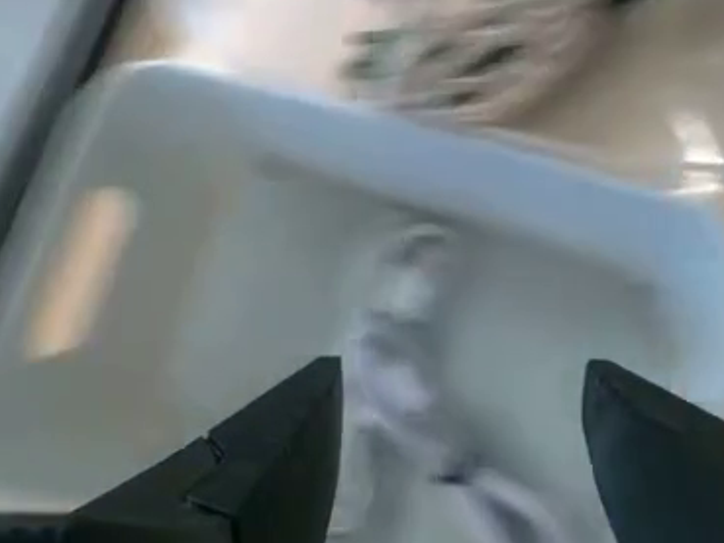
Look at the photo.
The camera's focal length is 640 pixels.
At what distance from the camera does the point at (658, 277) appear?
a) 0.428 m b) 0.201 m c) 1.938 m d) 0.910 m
b

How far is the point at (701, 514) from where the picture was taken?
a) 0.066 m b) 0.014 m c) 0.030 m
a

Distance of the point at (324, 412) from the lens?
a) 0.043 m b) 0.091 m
b

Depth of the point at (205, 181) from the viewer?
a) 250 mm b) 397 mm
a

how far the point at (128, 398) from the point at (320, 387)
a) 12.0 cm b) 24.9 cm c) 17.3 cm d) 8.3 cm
c

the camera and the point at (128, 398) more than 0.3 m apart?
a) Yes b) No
b

